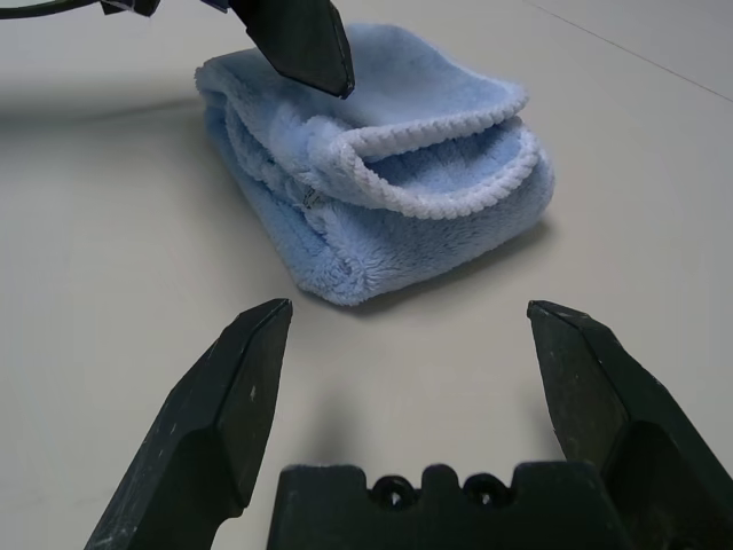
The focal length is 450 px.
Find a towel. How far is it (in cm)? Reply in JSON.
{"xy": [378, 206], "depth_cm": 15.9}
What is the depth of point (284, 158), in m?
0.176
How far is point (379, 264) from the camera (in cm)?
18.1
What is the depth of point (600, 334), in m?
0.096
